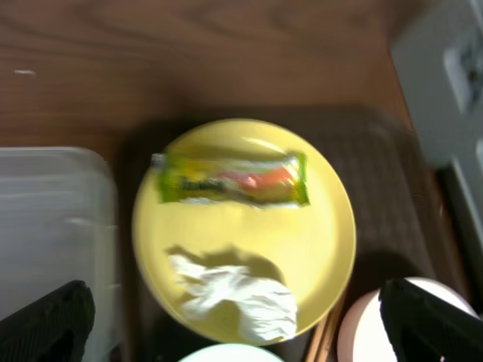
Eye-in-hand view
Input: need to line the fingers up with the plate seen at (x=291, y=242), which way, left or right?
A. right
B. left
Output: A
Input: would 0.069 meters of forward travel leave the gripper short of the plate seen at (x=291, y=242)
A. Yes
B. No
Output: A
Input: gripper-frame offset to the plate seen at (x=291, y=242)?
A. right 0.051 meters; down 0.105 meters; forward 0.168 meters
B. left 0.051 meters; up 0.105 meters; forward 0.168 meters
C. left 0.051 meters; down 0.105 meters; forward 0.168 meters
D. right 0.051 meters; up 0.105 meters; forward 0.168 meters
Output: A
